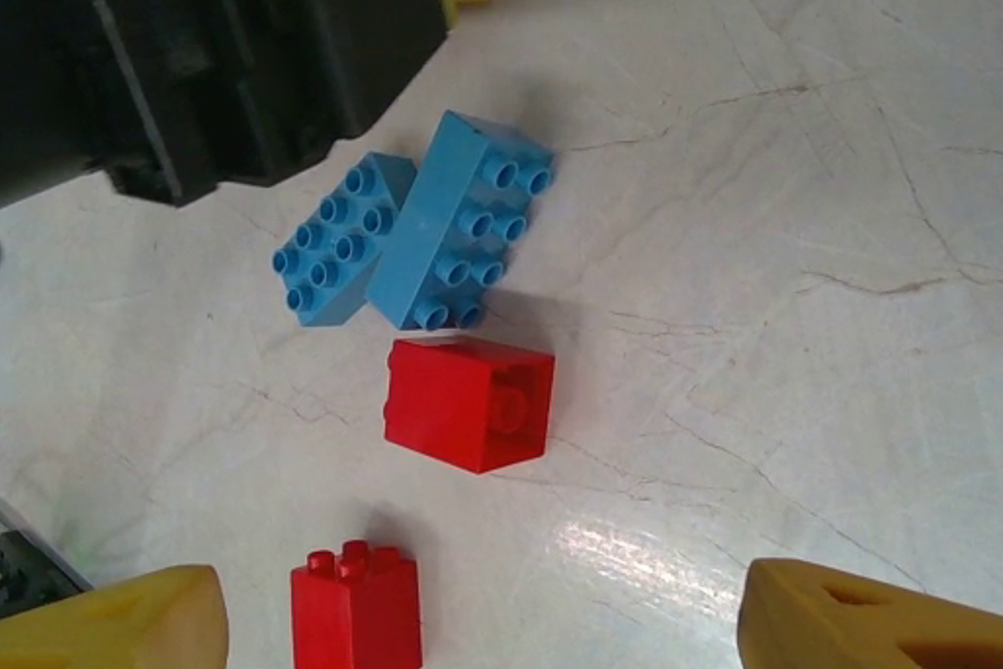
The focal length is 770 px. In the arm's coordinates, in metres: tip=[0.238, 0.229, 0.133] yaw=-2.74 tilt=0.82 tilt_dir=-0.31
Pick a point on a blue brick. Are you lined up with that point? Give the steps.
Blue brick: pixel (483, 175)
Spot straight below the gripper: (795, 468)
Error right in the image ≈ -0.072 m
Error up in the image ≈ 0.078 m
Image right, in the arm's axes = (cos(yaw), sin(yaw)) = (cos(-2.74), sin(-2.74)) = (-0.920, -0.391)
Image up, in the arm's axes = (-sin(yaw), cos(yaw)) = (0.391, -0.920)
Move = error right × image right + error up × image up = -0.072 × (-0.920, -0.391) + 0.078 × (0.391, -0.920) = (0.097, -0.044) m
Goal = tip + move = (0.238, 0.229) + (0.097, -0.044) = (0.335, 0.185) m
Distance to move = √(0.097² + (-0.044)²) = 0.107 m
Lined up (within 0.02 m)? 0.107 ≥ 0.02, so no
